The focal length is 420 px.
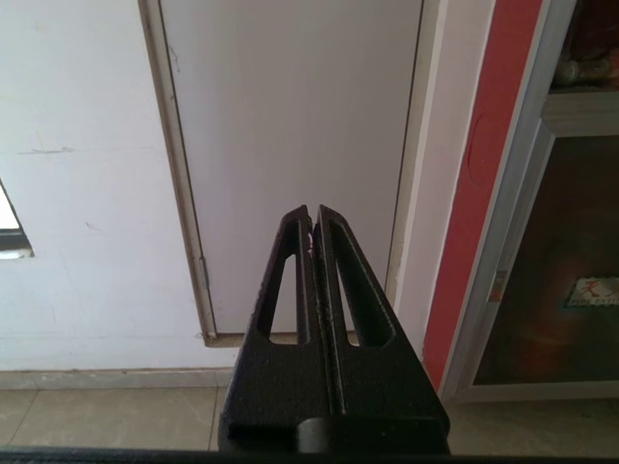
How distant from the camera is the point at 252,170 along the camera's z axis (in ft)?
3.27

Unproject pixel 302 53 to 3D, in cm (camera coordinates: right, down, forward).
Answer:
(-1.6, -36.6, 85.9)

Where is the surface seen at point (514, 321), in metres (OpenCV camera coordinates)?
(0.469, 0.207, 0.999)

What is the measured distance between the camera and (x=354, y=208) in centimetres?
106.7

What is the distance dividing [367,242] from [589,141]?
0.52 metres

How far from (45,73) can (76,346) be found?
860mm

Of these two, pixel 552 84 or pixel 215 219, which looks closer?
pixel 552 84

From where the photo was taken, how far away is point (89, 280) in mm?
1132

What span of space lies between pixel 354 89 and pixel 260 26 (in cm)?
23.3

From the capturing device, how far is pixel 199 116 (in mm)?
918

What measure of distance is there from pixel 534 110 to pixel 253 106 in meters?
0.54

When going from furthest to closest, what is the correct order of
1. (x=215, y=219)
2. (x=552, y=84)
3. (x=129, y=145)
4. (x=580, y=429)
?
(x=580, y=429), (x=215, y=219), (x=129, y=145), (x=552, y=84)

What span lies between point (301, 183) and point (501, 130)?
44.0 cm

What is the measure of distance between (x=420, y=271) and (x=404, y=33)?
1.911 ft

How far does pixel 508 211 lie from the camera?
0.82 metres

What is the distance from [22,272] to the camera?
1.11m

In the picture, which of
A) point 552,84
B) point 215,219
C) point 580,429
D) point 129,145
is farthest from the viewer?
point 580,429

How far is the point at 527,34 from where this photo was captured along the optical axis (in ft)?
2.26

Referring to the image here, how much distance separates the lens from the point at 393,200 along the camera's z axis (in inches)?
41.62

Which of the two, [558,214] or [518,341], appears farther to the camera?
[518,341]

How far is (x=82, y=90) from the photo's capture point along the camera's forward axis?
84.6 centimetres

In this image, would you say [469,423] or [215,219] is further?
[469,423]

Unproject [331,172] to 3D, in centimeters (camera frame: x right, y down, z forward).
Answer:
(4.9, -14.3, 100.8)
